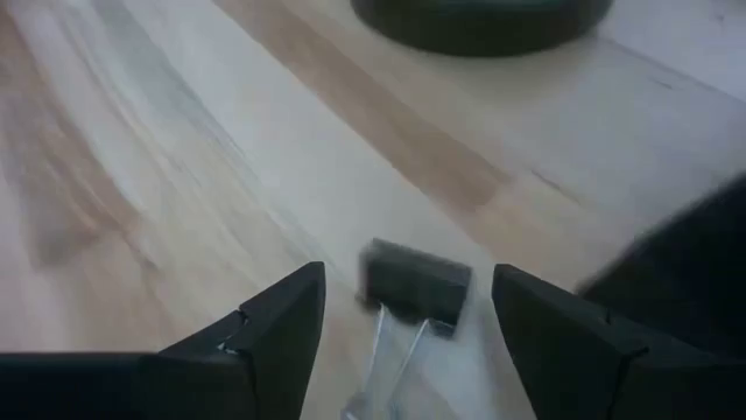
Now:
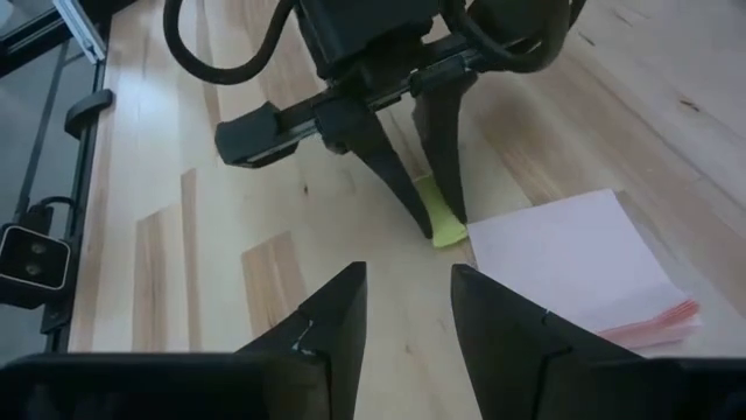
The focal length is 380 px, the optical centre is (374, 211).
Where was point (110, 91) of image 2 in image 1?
out of view
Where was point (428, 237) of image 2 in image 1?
moved
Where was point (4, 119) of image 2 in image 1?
out of view
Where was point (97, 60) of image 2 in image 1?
out of view
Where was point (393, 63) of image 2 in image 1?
moved
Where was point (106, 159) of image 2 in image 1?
out of view
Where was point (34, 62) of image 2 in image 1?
out of view
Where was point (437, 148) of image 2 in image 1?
moved
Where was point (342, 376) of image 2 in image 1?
on the gripper
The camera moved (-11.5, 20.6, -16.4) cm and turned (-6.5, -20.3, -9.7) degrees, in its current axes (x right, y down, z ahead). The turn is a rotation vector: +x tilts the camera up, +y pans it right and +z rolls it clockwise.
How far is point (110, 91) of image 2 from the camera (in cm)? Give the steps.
In image 1: out of view, so can't triangulate
Depth ≈ 41.3 cm
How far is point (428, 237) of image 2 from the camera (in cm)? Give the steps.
In image 1: it moved, so can't triangulate
Depth ≈ 21.2 cm
